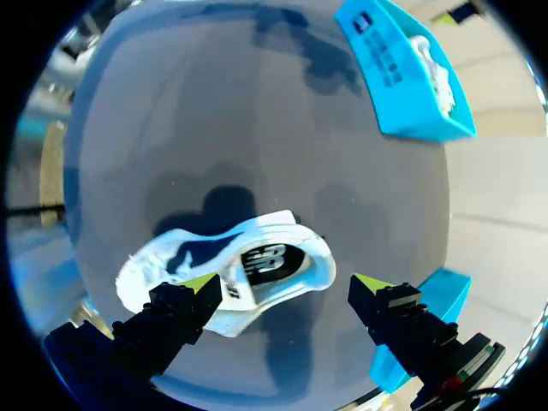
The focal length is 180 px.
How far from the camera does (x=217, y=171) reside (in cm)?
22.4

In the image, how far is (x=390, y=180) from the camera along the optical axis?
309 mm

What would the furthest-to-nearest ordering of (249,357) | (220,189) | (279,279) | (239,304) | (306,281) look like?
(249,357) → (220,189) → (279,279) → (306,281) → (239,304)

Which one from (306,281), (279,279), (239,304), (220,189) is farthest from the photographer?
(220,189)

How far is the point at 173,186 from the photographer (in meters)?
0.208

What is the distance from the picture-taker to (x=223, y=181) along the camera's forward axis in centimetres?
22.7

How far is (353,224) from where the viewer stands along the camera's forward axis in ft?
0.952

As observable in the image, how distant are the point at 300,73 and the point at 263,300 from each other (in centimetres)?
33.6

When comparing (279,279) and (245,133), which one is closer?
(279,279)

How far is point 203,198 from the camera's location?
0.222 metres

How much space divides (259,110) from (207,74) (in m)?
0.110

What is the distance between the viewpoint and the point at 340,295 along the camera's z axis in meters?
0.299

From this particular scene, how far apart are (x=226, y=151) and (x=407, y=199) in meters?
0.364

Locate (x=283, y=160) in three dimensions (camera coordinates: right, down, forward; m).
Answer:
(-0.004, -0.070, 0.248)

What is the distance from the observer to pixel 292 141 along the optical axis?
9.79 inches

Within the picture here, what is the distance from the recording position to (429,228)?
0.372m

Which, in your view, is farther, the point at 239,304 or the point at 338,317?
the point at 338,317

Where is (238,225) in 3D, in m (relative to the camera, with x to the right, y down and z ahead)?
(-0.063, 0.020, 0.231)

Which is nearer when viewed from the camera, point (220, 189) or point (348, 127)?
point (220, 189)

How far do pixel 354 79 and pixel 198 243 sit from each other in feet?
1.280

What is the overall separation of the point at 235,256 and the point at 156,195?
0.511ft

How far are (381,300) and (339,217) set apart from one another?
22.1cm

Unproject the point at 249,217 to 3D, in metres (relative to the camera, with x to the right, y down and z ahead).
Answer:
(-0.050, 0.009, 0.242)
